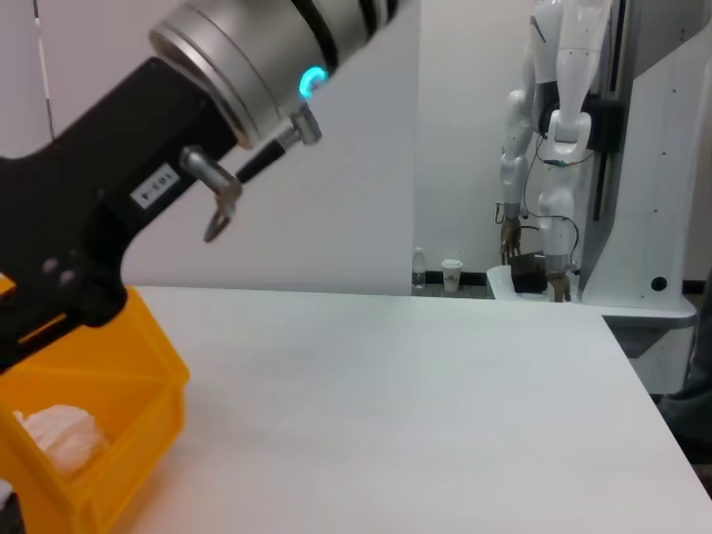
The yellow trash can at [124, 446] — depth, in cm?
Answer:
37.0 cm
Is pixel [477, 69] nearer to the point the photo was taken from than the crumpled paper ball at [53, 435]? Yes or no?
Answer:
no
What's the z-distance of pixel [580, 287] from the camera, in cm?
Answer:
203.2 cm
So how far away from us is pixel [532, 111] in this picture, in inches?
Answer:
84.2 in
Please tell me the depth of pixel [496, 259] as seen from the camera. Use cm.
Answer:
264.3 cm
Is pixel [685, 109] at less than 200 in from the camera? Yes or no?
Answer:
yes
